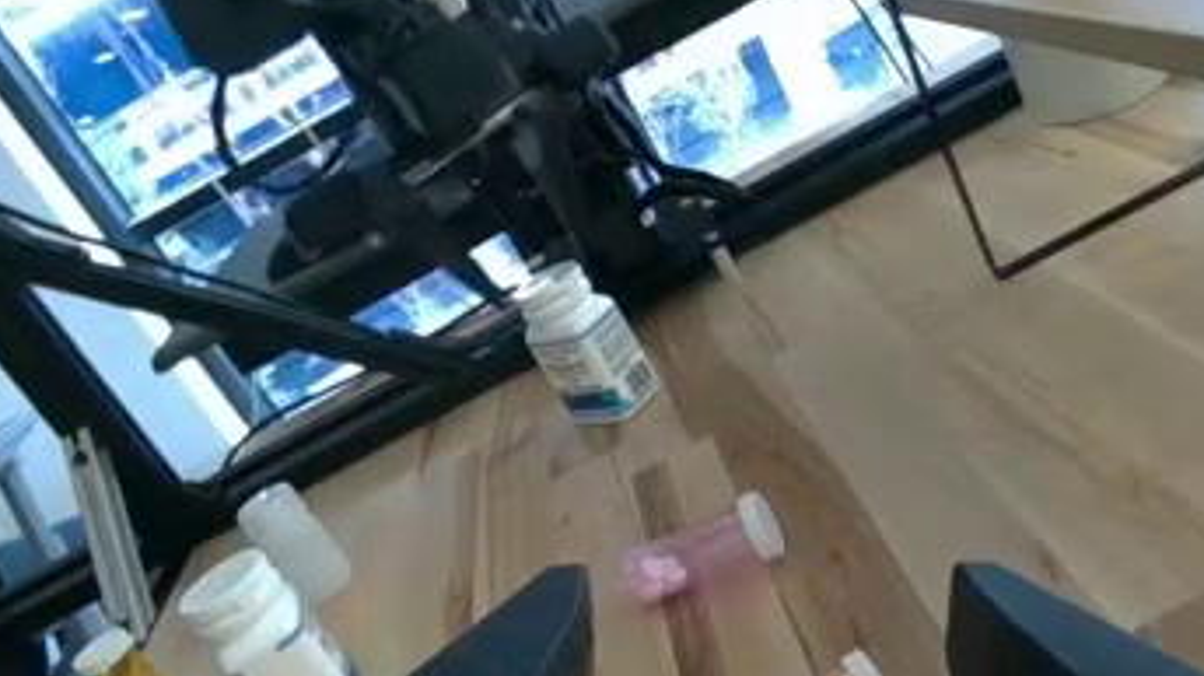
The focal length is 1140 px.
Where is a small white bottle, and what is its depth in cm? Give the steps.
Position in the image: (582, 345)
Endpoints: (540, 277), (629, 416)
Apparent size = √((629 - 540)² + (416 - 277)²) = 165 px
Actual size ≈ 8.7 cm
Distance from the camera = focal length · actual size / apparent size = 1140 · 8.7 / 165 = 60.1 cm
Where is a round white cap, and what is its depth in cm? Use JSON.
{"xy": [862, 674], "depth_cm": 33.6}
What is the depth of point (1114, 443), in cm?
40.0
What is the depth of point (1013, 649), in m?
0.09
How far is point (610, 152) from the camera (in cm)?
72.6
